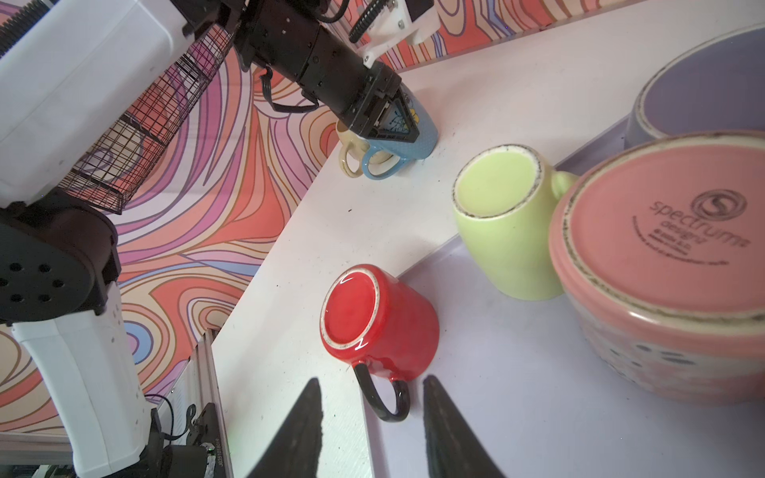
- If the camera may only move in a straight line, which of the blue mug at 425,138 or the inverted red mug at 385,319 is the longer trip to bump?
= the blue mug
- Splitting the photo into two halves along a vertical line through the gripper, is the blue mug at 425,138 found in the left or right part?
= right
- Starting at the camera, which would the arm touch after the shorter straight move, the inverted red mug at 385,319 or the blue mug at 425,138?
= the inverted red mug
